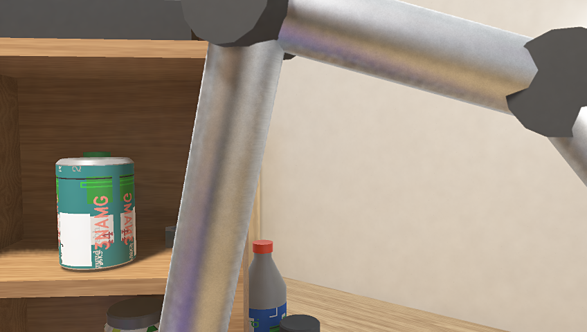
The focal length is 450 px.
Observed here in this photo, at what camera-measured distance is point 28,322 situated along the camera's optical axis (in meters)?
0.59

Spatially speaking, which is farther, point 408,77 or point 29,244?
point 29,244

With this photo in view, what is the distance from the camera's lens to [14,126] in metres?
0.56

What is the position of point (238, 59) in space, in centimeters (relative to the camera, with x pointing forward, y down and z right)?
(28.6, -6.7, -3.5)

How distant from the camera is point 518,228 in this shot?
2.63 meters

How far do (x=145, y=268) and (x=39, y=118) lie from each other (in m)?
0.27

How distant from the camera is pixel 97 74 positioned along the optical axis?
53.1cm

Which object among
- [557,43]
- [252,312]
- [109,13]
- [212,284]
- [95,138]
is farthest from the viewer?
[252,312]

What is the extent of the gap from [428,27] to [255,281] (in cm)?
45.4

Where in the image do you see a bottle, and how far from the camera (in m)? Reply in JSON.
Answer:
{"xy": [265, 290], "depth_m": 0.630}

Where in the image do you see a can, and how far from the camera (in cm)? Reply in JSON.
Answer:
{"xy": [95, 213], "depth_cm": 43.8}

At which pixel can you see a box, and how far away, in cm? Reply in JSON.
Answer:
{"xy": [95, 19], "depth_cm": 42.5}

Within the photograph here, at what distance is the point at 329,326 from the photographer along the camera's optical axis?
2.76 metres

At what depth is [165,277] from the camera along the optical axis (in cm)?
43.0

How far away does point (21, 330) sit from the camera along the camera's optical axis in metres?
0.58

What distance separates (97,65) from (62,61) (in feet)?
0.11

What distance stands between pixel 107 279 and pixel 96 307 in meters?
0.21

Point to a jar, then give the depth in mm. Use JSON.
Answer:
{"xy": [134, 315], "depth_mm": 523}

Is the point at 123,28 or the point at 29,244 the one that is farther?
the point at 29,244

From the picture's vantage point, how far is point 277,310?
638 millimetres

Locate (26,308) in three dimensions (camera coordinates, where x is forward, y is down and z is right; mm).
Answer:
(590, 185, -348)
